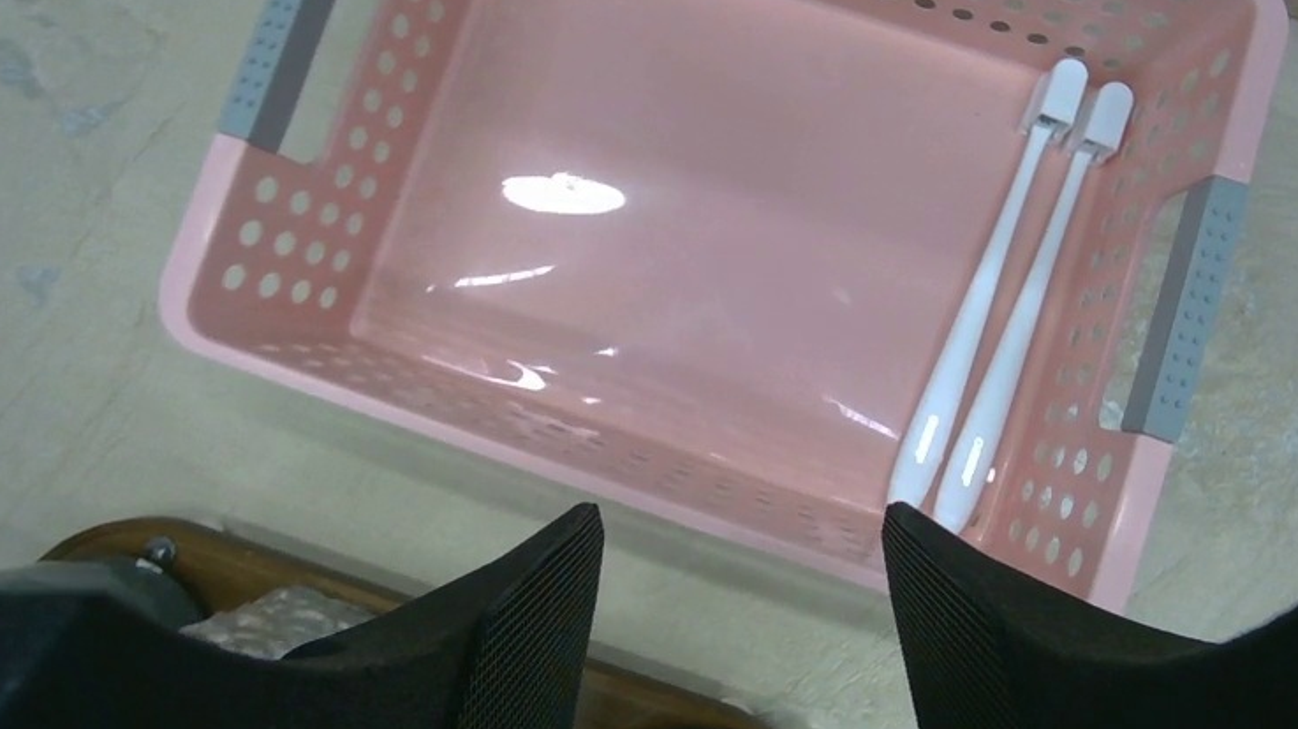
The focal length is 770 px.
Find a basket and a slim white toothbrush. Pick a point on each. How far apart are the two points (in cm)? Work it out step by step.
Basket: at (608, 261), depth ~ 30.7 cm
Slim white toothbrush: at (1096, 134), depth ~ 28.8 cm
Gap in the image plane ~ 19.3 cm
Depth gap = 30.7 - 28.8 = 1.9 cm
Distance = sqrt(gap in the image plane**2 + depth gap**2) = sqrt(19.3**2 + 1.9**2) = 19.4 cm
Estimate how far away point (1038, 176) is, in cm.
30.5
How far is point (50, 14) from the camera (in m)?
0.323
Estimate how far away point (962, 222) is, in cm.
30.4
